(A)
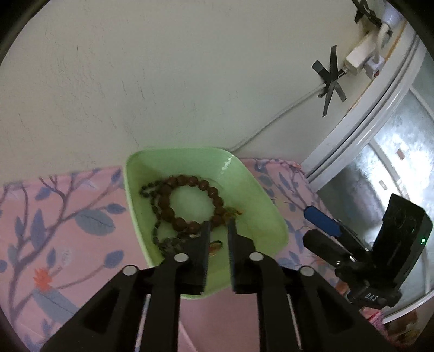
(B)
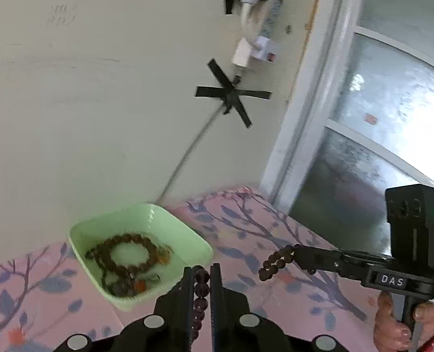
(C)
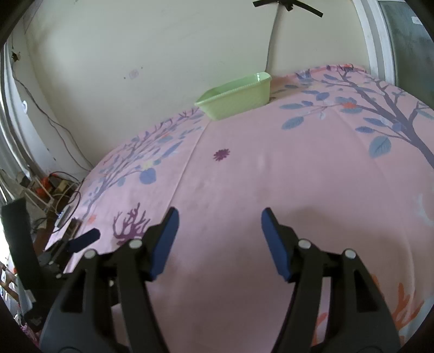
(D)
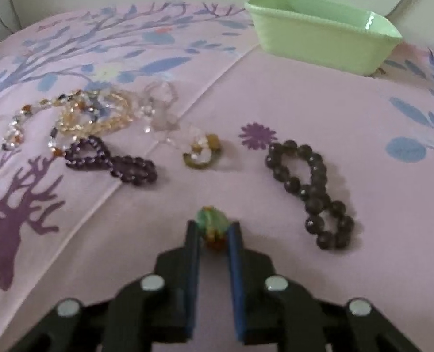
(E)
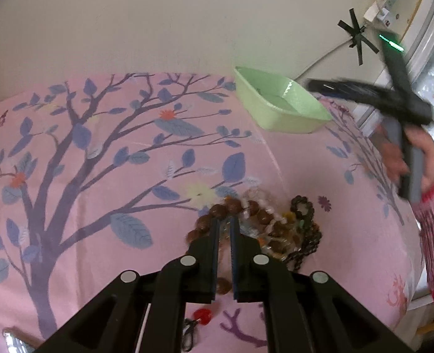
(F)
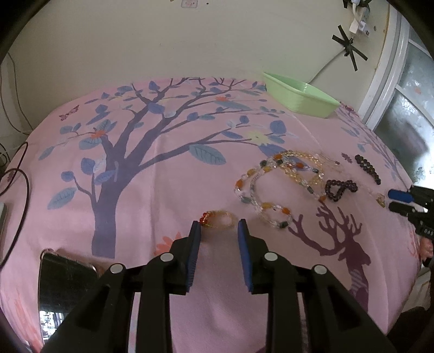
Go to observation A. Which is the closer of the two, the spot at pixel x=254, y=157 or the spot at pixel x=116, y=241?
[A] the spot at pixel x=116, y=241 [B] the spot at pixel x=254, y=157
A
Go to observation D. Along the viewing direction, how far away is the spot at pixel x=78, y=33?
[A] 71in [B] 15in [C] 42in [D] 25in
B
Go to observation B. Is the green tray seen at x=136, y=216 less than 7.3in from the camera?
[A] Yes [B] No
B
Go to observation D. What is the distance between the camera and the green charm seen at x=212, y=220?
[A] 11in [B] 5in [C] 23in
B
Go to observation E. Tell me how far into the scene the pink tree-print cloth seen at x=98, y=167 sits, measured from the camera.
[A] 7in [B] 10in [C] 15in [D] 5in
A
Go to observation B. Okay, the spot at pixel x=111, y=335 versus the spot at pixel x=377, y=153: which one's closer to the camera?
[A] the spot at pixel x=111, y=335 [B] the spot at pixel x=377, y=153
A
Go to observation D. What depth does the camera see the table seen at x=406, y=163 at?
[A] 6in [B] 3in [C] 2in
A
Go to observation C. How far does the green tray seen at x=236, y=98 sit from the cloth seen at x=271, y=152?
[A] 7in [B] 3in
A
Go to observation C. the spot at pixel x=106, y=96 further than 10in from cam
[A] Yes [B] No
A
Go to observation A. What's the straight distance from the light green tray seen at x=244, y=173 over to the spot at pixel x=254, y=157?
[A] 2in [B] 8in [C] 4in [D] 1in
C
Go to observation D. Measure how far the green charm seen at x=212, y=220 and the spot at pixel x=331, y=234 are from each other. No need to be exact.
2in
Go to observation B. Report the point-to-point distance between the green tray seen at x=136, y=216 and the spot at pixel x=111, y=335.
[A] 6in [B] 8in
B
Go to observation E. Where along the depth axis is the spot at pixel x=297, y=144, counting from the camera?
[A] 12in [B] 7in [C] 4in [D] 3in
A
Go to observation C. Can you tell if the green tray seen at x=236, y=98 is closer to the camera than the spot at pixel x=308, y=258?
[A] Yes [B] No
B
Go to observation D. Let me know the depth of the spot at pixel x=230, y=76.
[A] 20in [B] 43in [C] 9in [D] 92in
C
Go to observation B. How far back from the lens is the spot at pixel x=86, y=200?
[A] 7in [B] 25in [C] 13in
C
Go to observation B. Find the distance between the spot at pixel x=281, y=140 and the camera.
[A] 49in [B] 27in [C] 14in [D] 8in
B
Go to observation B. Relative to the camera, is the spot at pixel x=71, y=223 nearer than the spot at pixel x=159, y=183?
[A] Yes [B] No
A
